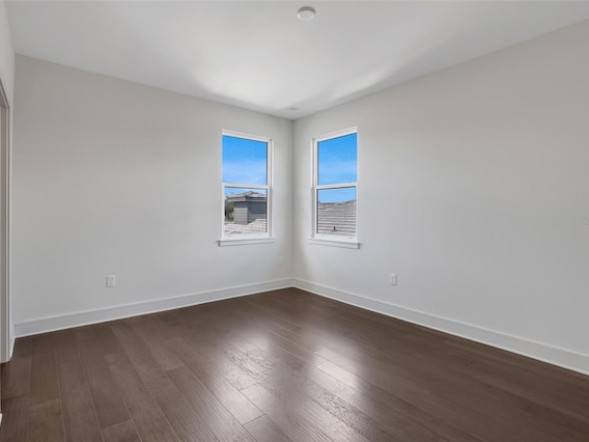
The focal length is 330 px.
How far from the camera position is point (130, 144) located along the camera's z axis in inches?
141

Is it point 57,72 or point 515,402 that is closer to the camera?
point 515,402

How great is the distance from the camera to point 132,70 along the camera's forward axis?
130 inches

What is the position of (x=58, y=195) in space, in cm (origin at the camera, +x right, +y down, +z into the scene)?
(-233, -25, 317)

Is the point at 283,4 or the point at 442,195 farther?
the point at 442,195

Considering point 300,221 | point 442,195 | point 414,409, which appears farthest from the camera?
point 300,221

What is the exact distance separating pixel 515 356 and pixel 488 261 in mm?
800

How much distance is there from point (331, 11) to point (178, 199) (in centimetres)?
264

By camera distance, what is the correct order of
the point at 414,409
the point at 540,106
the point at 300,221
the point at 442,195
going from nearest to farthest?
1. the point at 414,409
2. the point at 540,106
3. the point at 442,195
4. the point at 300,221

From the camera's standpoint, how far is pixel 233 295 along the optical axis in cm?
450

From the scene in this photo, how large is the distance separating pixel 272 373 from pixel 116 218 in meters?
2.37

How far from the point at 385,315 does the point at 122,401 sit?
2774mm

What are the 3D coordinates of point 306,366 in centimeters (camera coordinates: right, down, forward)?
(9, 114, 256)

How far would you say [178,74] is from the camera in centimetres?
339

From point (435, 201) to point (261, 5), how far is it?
2.42 metres

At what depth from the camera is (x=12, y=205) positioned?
2.94m

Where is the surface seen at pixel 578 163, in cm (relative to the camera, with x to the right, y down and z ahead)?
(216, -44, 257)

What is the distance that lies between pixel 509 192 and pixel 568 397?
1.58 m

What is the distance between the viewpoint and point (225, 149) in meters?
4.50

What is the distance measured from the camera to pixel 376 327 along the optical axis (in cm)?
344

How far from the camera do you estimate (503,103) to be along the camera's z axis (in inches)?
115

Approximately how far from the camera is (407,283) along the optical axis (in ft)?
12.1

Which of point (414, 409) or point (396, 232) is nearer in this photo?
point (414, 409)
